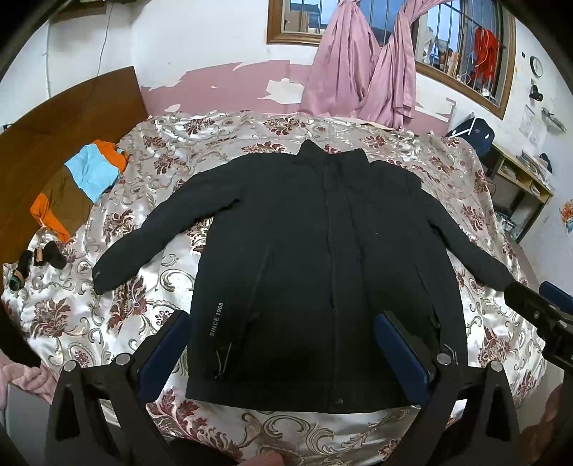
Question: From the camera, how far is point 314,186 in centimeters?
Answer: 50.1 cm.

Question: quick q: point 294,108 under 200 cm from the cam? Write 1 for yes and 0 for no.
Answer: 1

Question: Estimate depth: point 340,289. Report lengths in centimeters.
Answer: 32.6 cm.

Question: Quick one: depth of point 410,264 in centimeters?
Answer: 36.5 cm.

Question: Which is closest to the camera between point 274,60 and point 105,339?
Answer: Point 105,339.

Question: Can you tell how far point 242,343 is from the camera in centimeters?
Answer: 27.5 cm.

